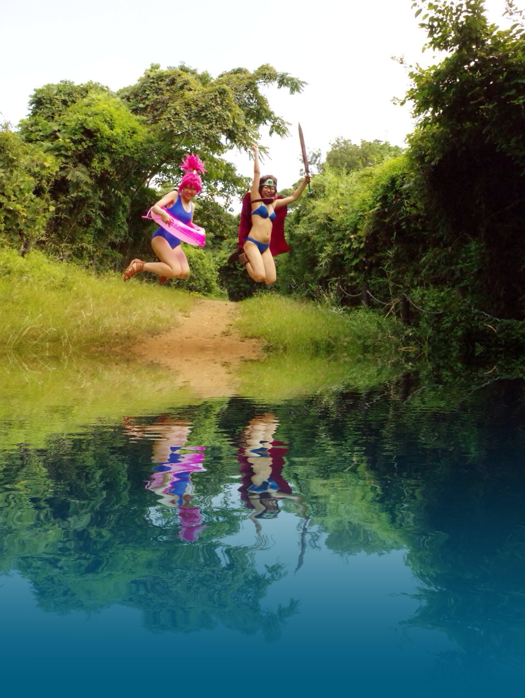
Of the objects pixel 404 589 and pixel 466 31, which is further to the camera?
pixel 466 31

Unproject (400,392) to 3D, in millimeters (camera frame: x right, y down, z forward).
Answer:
(1197, 378, 6172)

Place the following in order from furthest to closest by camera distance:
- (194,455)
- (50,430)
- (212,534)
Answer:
(50,430), (194,455), (212,534)

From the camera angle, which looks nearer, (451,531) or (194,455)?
(451,531)

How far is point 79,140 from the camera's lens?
19.3 m

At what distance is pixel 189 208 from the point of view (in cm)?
834

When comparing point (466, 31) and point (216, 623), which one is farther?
point (466, 31)

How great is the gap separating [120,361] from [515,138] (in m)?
6.65

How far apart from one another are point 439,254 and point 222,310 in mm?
5343

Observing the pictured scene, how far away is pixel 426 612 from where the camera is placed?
1451 millimetres

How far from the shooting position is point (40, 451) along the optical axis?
3.34 meters

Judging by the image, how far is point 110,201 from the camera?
66.7ft

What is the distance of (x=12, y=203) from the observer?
50.7 feet

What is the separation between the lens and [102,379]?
750 cm

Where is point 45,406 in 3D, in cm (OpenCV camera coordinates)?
(-157, 42, 512)

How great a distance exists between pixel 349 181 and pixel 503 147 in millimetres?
10614

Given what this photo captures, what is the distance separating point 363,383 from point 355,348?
6579 millimetres

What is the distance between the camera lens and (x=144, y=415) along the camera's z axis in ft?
15.3

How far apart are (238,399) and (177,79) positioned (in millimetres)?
20767

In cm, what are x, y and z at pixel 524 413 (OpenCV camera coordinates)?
(167, 41, 452)

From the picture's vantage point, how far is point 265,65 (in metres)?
23.9

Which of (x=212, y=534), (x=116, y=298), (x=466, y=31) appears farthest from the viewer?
(x=116, y=298)

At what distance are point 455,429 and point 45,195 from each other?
1580 cm
